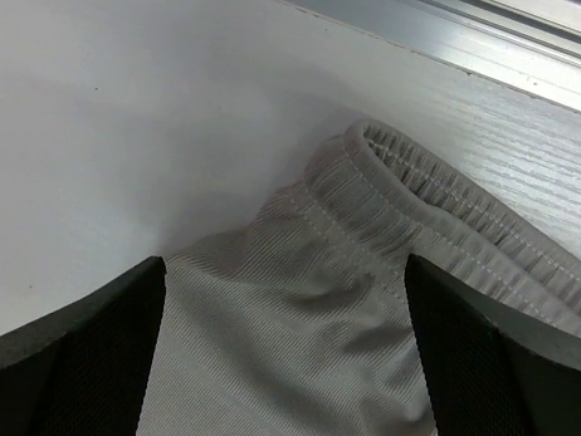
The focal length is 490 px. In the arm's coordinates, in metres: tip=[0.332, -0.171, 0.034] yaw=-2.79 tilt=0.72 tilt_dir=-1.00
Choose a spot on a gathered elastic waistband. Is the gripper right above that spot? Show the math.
Gathered elastic waistband: at (457, 212)
Going straight down, the gripper lands at: (294, 252)
Error right in the image ≈ 0.052 m
Error up in the image ≈ 0.015 m
Image right, in the arm's axes = (cos(yaw), sin(yaw)) = (cos(-2.79), sin(-2.79)) = (-0.939, -0.344)
Image up, in the arm's axes = (-sin(yaw), cos(yaw)) = (0.344, -0.939)
Move = error right × image right + error up × image up = 0.052 × (-0.939, -0.344) + 0.015 × (0.344, -0.939) = (-0.044, -0.032) m
New position = tip + move = (0.332, -0.171) + (-0.044, -0.032) = (0.288, -0.203) m
Distance to move = √((-0.044)² + (-0.032)²) = 0.054 m
Lined up (within 0.02 m)? 0.054 ≥ 0.02, so no
